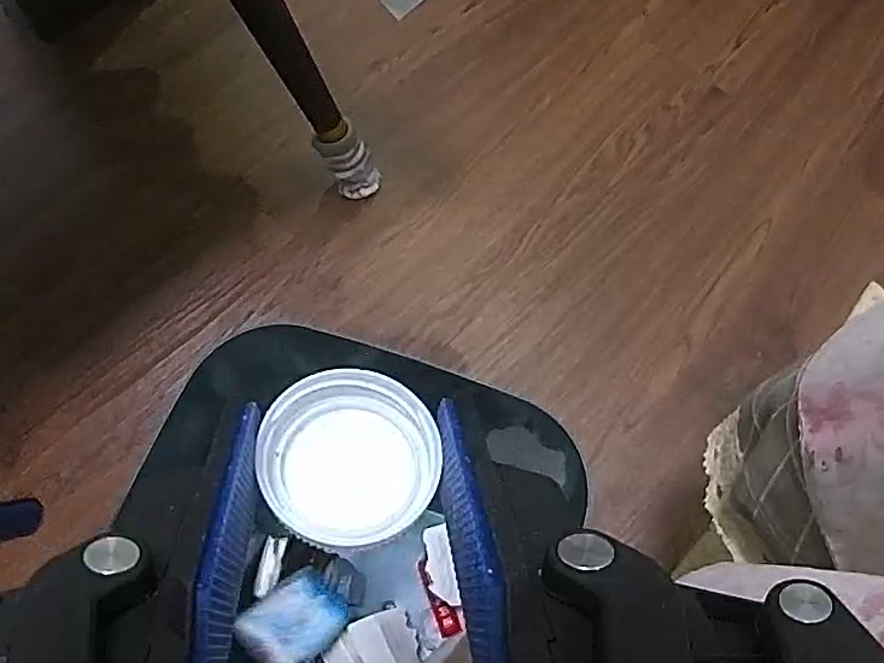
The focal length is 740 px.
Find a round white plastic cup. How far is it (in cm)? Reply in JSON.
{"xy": [345, 450], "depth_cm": 12.5}
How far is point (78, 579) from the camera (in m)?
0.069
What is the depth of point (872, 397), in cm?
20.9
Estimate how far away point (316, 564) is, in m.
0.536
